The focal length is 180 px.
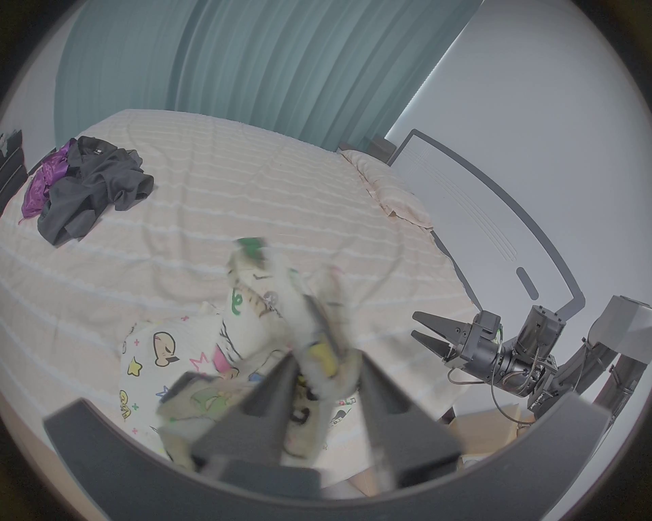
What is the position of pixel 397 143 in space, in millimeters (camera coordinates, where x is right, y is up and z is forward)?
(607, 991, 1261)

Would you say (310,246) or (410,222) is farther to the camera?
(410,222)

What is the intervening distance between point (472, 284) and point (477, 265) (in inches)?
3.90

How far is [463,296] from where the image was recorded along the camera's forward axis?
2.166 ft

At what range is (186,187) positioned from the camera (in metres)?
0.35

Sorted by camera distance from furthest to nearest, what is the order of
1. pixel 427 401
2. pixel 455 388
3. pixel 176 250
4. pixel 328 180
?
pixel 328 180 > pixel 455 388 > pixel 427 401 > pixel 176 250

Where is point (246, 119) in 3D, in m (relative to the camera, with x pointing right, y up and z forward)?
(-0.592, 1.059, 1.033)

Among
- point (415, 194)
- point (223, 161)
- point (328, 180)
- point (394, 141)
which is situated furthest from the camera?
point (394, 141)

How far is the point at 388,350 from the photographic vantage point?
0.34 metres

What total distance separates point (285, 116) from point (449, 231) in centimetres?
138.9

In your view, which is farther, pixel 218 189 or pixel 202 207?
pixel 218 189

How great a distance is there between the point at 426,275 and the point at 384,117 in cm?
150.9

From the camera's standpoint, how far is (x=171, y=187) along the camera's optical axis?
1.089ft

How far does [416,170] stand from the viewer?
1.06 meters

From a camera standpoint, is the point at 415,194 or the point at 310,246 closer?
the point at 310,246

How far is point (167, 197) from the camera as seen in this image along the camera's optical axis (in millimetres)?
311

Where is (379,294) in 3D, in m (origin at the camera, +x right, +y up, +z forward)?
(0.133, -0.085, 0.424)

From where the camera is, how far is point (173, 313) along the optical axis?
0.20 meters

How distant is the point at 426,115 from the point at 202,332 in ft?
5.57

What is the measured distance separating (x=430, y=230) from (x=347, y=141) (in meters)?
1.14

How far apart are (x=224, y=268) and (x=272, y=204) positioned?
9.57 inches

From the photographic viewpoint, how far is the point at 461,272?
753mm

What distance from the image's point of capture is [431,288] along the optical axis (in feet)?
1.85
